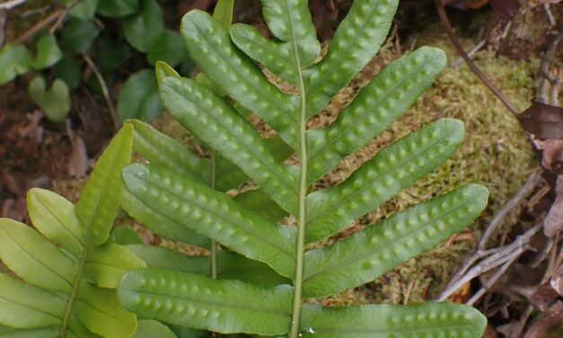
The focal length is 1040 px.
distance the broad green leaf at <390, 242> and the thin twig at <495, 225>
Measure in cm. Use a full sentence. In the real scene, the broad green leaf at <390, 242> and the thin twig at <495, 225> are separated by 9.0 centimeters, point to point.
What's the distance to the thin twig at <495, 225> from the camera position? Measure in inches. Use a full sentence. From the viewpoint of this photo, the thin twig at <495, 225> is 15.1 inches away.
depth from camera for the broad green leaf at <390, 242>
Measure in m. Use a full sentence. From the lens, the broad green leaf at <390, 242> is about 0.307 meters away.
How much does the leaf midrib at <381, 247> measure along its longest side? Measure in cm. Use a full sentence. Measured end to end, the leaf midrib at <381, 247> is approximately 5.2 centimeters.
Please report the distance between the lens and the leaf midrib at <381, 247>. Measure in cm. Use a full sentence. The depth of the leaf midrib at <381, 247> is 30.8 centimeters.
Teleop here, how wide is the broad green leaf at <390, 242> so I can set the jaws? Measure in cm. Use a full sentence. The broad green leaf at <390, 242> is approximately 1.3 centimeters in width.
